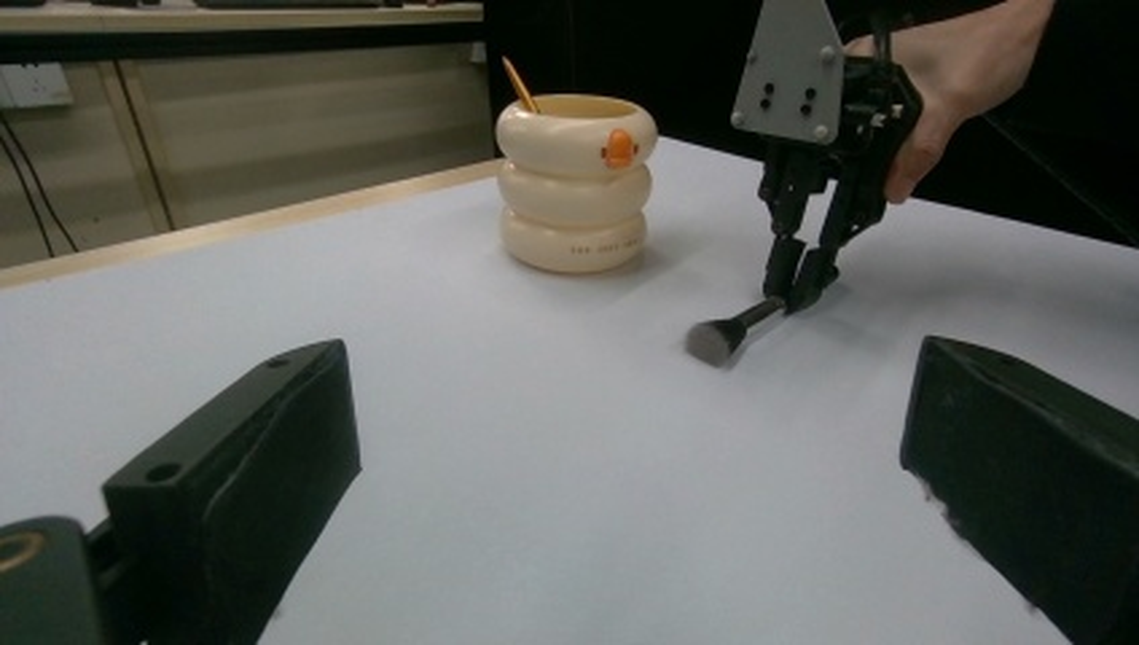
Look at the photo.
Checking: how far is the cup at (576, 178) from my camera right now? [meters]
0.350 meters
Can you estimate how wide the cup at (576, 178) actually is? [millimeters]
97 millimeters
